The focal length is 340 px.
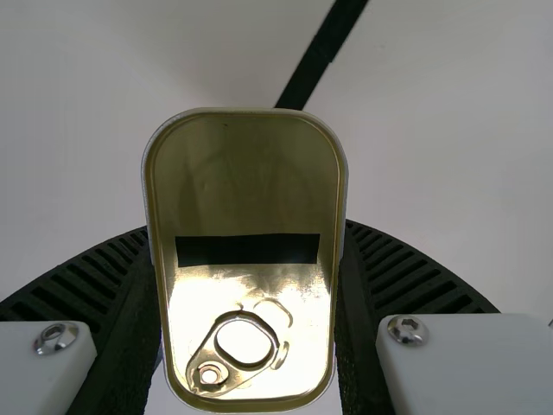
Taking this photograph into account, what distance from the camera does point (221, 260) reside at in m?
0.096

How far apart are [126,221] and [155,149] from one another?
0.552 ft

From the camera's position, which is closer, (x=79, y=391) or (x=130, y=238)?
(x=79, y=391)

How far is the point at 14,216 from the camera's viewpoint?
8.83 inches

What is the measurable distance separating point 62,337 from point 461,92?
0.915 ft

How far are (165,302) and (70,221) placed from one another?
174 millimetres

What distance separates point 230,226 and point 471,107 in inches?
9.38

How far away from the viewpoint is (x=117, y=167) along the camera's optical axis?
0.744ft

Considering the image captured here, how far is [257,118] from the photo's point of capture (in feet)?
0.286

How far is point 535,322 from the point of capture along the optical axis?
0.064 meters

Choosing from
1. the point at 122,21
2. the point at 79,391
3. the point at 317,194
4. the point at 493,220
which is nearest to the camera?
the point at 79,391

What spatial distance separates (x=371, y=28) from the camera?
0.228 m

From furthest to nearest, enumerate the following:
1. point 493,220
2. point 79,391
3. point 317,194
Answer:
point 493,220
point 317,194
point 79,391

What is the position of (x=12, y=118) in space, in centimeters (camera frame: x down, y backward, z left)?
(-5.6, -21.0, 16.6)

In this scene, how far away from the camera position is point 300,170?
9.1 centimetres

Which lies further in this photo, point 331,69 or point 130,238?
point 331,69

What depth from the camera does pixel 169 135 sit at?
0.087 metres

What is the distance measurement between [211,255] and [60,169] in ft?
0.596

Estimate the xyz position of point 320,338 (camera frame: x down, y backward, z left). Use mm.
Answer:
(40, -102, -13)

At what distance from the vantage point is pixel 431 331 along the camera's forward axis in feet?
0.205

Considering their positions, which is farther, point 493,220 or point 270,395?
point 493,220

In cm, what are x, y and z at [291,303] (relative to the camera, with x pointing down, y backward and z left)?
(2.8, -10.0, -0.4)

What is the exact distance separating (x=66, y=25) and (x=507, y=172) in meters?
0.330
